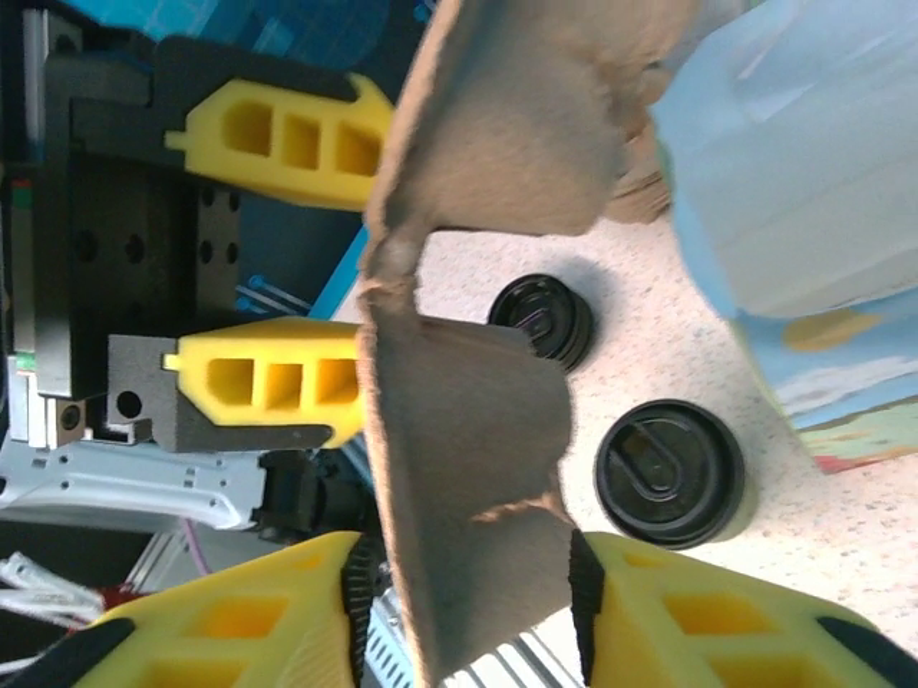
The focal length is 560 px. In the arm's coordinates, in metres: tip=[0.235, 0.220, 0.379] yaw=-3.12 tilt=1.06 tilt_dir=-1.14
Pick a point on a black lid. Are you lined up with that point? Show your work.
Black lid: pixel (670, 469)
Spot straight below the gripper: (804, 607)
Offset right in the picture ≈ -0.035 m
Offset up in the picture ≈ 0.072 m
Picture right, in the arm's axes = (cos(yaw), sin(yaw)) = (cos(-3.12), sin(-3.12)) = (-1.000, -0.022)
Picture up, in the arm's axes = (-sin(yaw), cos(yaw)) = (0.022, -1.000)
Move = offset right * picture right + offset up * picture up = -0.035 * (-1.000, -0.022) + 0.072 * (0.022, -1.000) = (0.037, -0.071) m
Target = tip + move = (0.235, 0.220) + (0.037, -0.071) = (0.272, 0.149) m
Distance to move = sqrt(0.037^2 + (-0.071)^2) = 0.080 m
Lined up (within 0.02 m)? 0.080 >= 0.02, so no
